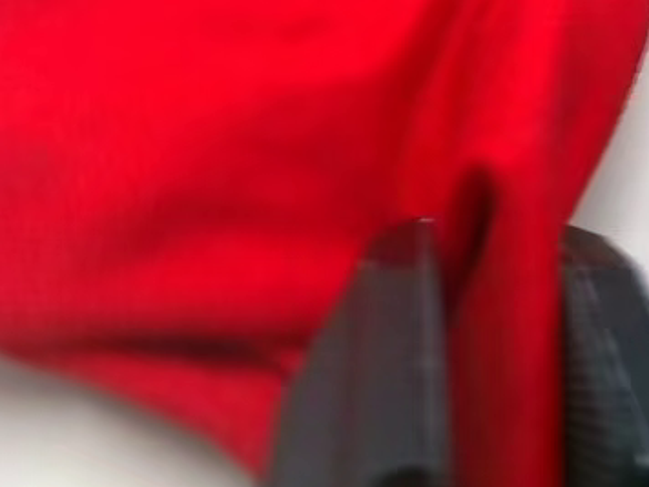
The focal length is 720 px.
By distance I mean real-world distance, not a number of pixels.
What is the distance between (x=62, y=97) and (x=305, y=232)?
0.044 meters

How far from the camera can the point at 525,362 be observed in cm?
6.9

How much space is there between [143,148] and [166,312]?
2.5 cm

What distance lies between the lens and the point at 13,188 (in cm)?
10.1

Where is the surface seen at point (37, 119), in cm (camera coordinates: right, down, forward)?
(-4.1, -1.8, 10.7)

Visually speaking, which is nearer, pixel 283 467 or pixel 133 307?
pixel 283 467

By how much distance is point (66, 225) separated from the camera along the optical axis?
3.68 inches

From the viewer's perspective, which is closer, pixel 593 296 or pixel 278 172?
pixel 593 296

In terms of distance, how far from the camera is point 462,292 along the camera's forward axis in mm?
78

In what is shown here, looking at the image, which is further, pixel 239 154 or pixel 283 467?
pixel 239 154

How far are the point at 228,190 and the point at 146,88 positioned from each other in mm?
27

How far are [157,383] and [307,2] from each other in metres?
0.065

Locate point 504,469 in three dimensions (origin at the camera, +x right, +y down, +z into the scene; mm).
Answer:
(17, 22, 70)

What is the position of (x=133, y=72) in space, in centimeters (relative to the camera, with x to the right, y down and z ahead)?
(-2.9, -2.6, 11.2)

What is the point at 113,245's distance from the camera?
8.9 centimetres

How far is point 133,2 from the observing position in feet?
0.383

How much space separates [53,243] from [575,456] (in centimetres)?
6.5

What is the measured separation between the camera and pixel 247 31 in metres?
0.116

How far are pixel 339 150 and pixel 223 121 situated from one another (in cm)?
1.9

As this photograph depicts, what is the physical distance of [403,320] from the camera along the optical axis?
0.067 meters

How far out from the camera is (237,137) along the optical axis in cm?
10.1
